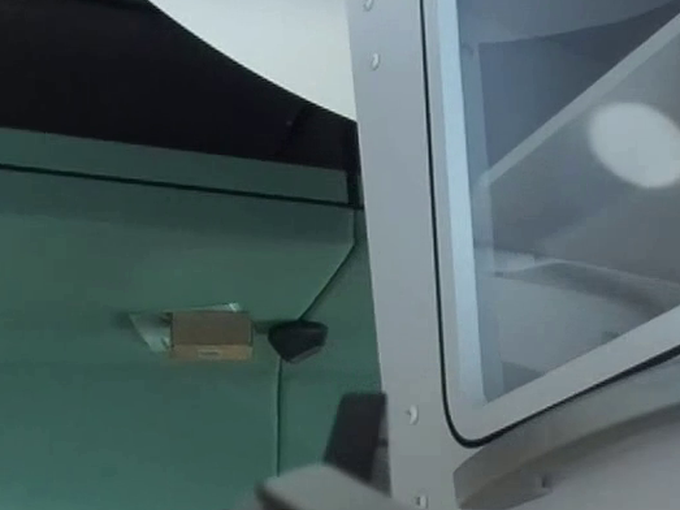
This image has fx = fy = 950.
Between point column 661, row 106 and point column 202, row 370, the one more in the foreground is point column 661, row 106.
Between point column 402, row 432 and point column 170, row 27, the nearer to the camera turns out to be point column 402, row 432.
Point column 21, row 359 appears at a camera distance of 188cm.
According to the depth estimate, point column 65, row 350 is 191cm from the camera.
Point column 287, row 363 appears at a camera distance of 195cm.
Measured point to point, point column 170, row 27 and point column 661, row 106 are 154cm apart.
